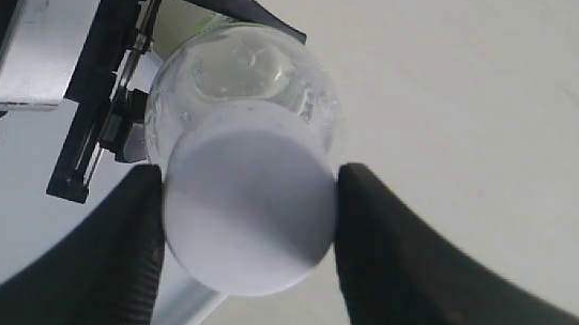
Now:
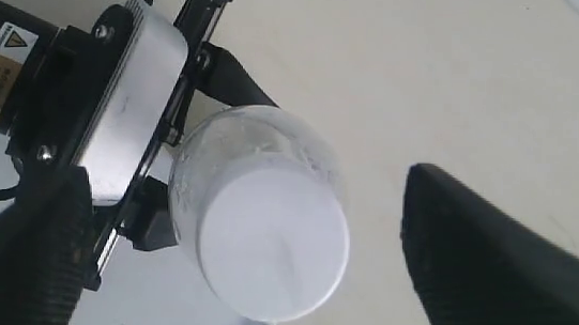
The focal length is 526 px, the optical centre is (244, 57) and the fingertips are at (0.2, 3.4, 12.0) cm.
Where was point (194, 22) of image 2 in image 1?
out of view
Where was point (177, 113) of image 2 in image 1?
[147, 18]
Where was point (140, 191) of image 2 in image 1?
[123, 104]
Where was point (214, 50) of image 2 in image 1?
out of view
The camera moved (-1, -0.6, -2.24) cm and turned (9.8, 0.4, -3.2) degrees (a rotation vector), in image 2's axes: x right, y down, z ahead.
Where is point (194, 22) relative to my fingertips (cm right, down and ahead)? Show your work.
Same point in image 1: out of view, so can't triangulate
Estimated depth ≈ 26.5 cm
Right of the camera = (x - centre x) × depth / focal length = (194 - 244) × 26.5 / 526 = -2.5 cm
Down from the camera = (y - centre y) × depth / focal length = (22 - 57) × 26.5 / 526 = -1.8 cm
From the fingertips = (right, down, depth) - fingertips = (-2.5, -1.8, 26.5) - (0.2, 3.4, 12.0) = (-2.7, -5.2, 14.5) cm
Is that point where the fingertips would close? no
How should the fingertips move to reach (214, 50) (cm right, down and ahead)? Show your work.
Same point in image 1: out of view, so can't triangulate
Estimated depth ≈ 26.7 cm
Right of the camera = (x - centre x) × depth / focal length = (214 - 244) × 26.7 / 526 = -1.5 cm
Down from the camera = (y - centre y) × depth / focal length = (50 - 57) × 26.7 / 526 = -0.4 cm
From the fingertips = (right, down, depth) - fingertips = (-1.5, -0.4, 26.7) - (0.2, 3.4, 12.0) = (-1.7, -3.8, 14.7) cm
Is that point where the fingertips would close? no
